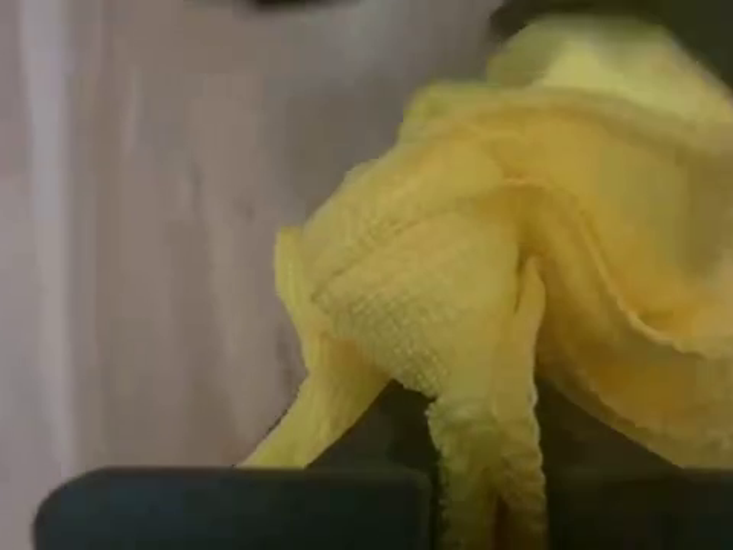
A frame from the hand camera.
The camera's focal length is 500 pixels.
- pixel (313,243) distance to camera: 95 millimeters
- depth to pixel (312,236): 96 millimeters
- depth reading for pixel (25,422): 126 millimeters
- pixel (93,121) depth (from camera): 139 millimeters
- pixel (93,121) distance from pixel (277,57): 52 millimeters
